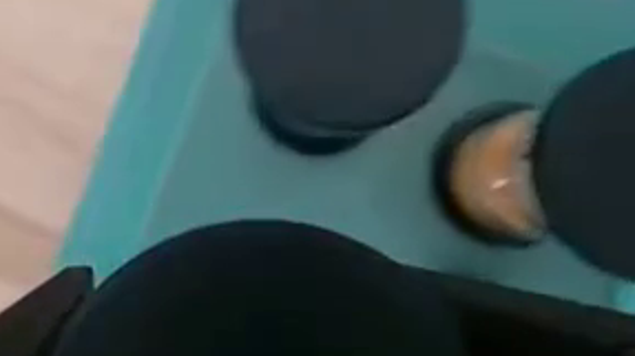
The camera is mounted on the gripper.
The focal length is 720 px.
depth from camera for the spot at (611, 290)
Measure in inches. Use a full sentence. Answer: From the viewpoint of this photo, the spot at (611, 290) is 9.9 in away.
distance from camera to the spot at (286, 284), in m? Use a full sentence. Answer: The depth of the spot at (286, 284) is 0.071 m.
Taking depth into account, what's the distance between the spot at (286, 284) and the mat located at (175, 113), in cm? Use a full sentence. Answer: The spot at (286, 284) and the mat located at (175, 113) sit about 18.4 cm from each other.
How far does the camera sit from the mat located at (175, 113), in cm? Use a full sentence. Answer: From the lens, the mat located at (175, 113) is about 24.6 cm away.
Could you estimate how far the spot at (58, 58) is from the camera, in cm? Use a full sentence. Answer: The spot at (58, 58) lies at roughly 24.4 cm from the camera.
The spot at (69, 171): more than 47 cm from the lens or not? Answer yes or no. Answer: no
